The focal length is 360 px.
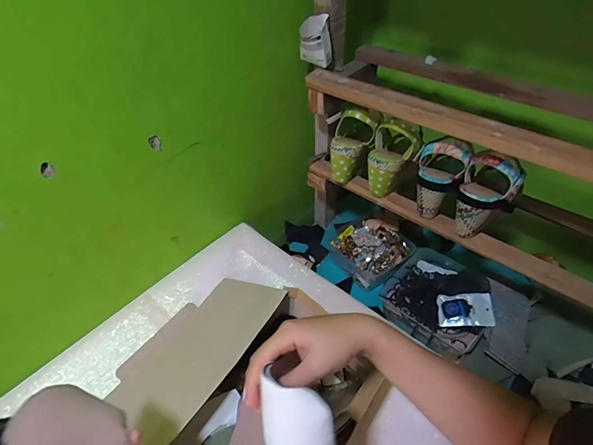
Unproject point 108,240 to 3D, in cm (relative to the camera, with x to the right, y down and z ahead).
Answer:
(-29.9, 2.9, 57.2)

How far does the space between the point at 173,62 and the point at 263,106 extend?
0.217 meters

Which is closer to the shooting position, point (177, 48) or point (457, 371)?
point (457, 371)

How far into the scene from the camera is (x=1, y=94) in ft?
1.285

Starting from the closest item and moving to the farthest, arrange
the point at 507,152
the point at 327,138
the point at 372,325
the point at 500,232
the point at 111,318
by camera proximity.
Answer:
the point at 372,325 → the point at 507,152 → the point at 111,318 → the point at 327,138 → the point at 500,232

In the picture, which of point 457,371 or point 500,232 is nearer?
point 457,371

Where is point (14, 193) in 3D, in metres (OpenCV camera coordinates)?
(-0.352, -0.036, 0.450)

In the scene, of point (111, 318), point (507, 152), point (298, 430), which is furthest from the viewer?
point (111, 318)

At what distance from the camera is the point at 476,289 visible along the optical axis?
738mm

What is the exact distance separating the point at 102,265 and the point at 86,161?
0.588 feet

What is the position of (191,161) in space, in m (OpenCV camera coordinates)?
(-0.186, -0.109, 0.637)

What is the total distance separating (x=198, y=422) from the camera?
19.74 inches

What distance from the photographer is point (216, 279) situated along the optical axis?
0.700m

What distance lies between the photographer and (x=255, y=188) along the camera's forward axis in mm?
820

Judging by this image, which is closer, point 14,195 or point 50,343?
point 14,195

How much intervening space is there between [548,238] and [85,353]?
0.981 metres

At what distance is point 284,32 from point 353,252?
47.5 centimetres

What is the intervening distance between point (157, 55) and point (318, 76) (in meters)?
0.275

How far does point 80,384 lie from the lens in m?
0.562

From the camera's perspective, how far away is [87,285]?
58.3 cm

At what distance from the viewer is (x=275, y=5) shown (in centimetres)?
60.9

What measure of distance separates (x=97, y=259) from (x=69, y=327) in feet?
0.425

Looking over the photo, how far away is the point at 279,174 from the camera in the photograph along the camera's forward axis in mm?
856
